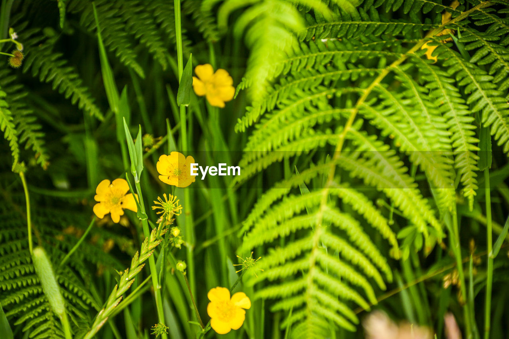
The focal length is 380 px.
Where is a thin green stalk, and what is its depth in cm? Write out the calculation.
Position in the image: (461, 270)
Edge pixels: (454, 204), (470, 338)
Size in the image = sqrt((470 - 454)**2 + (338 - 204)**2) = 135 px
Actual size ~ 10.0 cm
Depth = focal length * actual size / size in the image = 380 * 10.0 / 135 = 28.1 cm
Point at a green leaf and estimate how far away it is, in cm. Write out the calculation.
Position in the image: (131, 150)
Edge pixels: (125, 118), (136, 179)
Size in the image = sqrt((136 - 125)**2 + (179 - 118)**2) = 62 px
Actual size ~ 3.5 cm
Depth = focal length * actual size / size in the image = 380 * 3.5 / 62 = 21.5 cm
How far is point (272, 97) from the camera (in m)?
0.235
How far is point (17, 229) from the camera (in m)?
0.282
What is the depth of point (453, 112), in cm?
22.1
